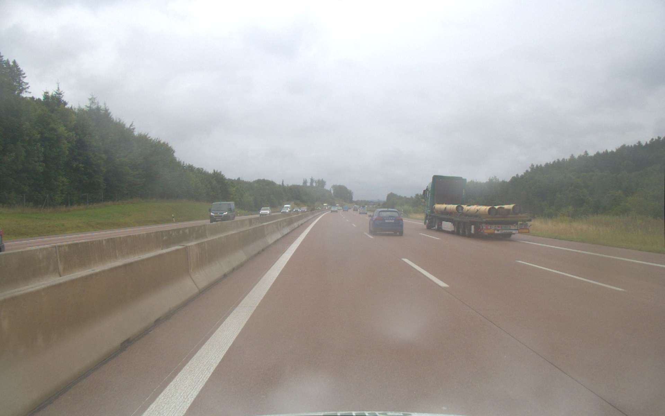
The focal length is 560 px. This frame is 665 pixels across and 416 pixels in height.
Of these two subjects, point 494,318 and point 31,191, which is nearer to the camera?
point 494,318

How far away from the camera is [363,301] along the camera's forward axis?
9322mm

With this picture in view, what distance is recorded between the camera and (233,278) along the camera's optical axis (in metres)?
11.9

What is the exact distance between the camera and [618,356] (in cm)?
597

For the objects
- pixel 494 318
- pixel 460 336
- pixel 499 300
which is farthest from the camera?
pixel 499 300

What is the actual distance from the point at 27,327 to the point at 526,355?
478cm

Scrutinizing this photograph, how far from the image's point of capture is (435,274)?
13.2 m

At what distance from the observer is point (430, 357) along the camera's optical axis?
5.82 m

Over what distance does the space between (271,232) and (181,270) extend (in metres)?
14.3

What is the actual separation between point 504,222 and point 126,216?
194 feet

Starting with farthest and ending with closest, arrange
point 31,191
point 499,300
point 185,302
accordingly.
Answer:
point 31,191
point 499,300
point 185,302

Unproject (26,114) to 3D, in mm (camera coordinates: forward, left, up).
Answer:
(60196, 33484, 9188)

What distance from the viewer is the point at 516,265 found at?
1570 centimetres

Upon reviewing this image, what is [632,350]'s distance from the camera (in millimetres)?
6242

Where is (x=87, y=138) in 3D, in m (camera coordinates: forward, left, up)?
(77.40, 34.65, 8.68)

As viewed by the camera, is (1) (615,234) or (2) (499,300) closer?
(2) (499,300)

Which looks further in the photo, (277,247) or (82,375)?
(277,247)

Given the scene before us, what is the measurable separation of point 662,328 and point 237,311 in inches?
230

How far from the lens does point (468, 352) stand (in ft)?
19.9

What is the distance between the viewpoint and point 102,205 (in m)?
78.0

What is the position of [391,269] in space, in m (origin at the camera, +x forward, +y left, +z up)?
(14.06, -1.35, -1.56)

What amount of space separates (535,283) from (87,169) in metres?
76.5

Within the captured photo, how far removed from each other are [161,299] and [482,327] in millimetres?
4337
